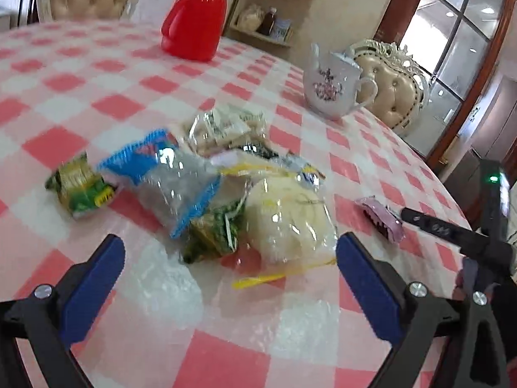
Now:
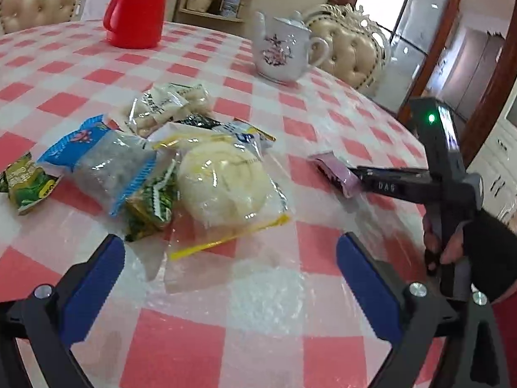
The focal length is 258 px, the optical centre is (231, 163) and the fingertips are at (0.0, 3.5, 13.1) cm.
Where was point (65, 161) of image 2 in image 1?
[128, 172]
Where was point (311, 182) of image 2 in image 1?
[355, 224]
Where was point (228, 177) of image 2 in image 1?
[295, 215]
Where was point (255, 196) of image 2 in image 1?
[317, 237]
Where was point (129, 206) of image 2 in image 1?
[196, 230]
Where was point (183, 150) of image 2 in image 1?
[253, 181]
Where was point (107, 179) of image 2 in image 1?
[172, 198]
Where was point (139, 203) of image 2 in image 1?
[207, 229]
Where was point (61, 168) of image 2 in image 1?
[123, 178]
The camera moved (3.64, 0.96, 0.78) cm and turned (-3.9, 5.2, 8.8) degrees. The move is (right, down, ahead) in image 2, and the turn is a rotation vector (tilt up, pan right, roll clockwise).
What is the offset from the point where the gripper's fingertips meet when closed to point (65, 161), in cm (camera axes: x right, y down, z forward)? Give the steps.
Same point in image 1: (128, 172)
Lens distortion: too large to triangulate
Depth ~ 17.2 cm
Right of the camera ~ -13.0 cm
Down from the camera ~ -0.2 cm
From the fingertips = (right, down, depth) - fingertips = (-13.0, -0.2, 17.2) - (0.0, 3.5, 13.1) = (-13.0, -3.7, 4.1) cm
Is that point where the fingertips would close? no
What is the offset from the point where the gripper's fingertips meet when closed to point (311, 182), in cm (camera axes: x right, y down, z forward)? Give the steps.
Same point in image 1: (355, 224)
Lens distortion: too large to triangulate
Depth ~ 29.6 cm
Right of the camera ~ 9.6 cm
Down from the camera ~ 2.2 cm
From the fingertips = (right, down, depth) - fingertips = (9.6, 2.2, 29.6) - (0.0, 3.5, 13.1) = (9.6, -1.3, 16.5) cm
Is that point where the fingertips would close? no
